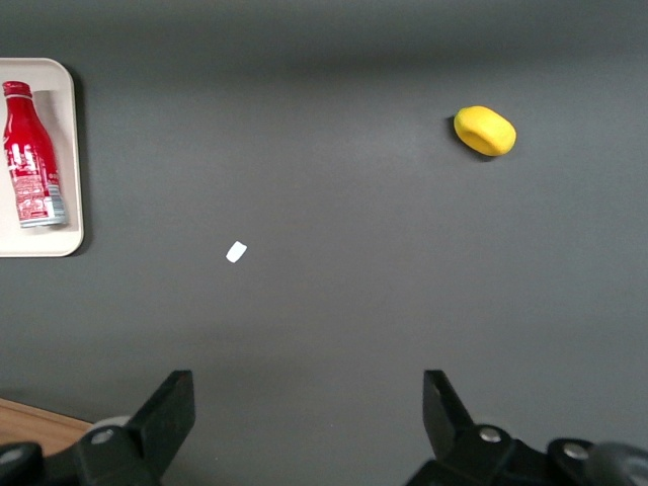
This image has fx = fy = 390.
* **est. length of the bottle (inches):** 7.4
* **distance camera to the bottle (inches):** 20.0
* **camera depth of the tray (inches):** 21.0
